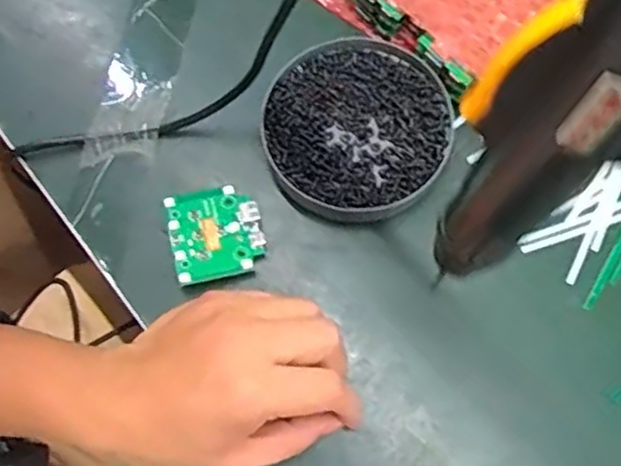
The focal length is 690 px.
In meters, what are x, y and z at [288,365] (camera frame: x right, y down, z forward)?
(-0.011, 0.065, 0.340)

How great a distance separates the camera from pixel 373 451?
382 mm

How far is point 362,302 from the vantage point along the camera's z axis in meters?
0.407

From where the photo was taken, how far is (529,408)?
0.390m

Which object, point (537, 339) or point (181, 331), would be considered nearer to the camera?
point (181, 331)

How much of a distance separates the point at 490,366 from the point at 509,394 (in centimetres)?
1.8

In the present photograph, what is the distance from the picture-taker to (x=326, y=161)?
1.371 feet

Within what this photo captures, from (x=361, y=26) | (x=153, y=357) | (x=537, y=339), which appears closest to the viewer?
(x=153, y=357)

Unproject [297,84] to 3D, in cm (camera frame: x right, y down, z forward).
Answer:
(-0.8, -9.2, 43.0)

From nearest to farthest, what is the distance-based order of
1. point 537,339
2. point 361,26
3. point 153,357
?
1. point 153,357
2. point 537,339
3. point 361,26

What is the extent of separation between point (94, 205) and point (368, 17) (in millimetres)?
211

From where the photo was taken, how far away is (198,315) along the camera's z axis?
1.197 feet

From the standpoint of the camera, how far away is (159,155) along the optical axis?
43.5 cm

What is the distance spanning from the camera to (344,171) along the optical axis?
41.8 centimetres

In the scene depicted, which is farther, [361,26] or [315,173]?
[361,26]

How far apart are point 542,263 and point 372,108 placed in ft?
0.446

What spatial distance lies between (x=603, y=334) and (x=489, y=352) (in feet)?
0.216

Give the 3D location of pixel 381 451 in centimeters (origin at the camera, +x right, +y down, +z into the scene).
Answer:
(3.9, 11.9, 38.1)

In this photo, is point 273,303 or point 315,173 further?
point 315,173

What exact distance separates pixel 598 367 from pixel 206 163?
0.848 ft

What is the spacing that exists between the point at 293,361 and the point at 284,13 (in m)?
0.166

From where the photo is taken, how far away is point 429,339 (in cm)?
40.0

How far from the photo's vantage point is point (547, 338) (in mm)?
401
